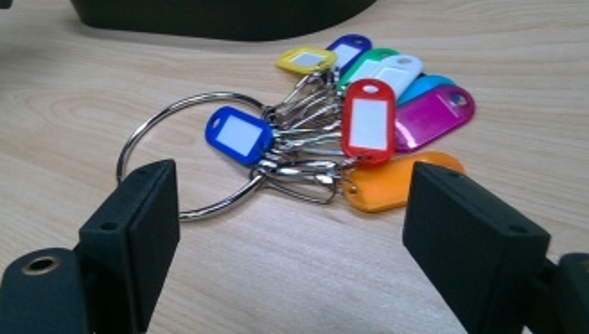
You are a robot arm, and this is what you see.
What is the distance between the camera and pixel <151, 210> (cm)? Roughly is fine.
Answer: 8 centimeters
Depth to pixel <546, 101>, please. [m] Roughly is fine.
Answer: 0.18 meters
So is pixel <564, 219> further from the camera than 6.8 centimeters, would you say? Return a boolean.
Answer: true
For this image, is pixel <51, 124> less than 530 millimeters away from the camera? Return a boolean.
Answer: true
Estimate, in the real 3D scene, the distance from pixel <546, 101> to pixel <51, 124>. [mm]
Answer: 266 millimeters
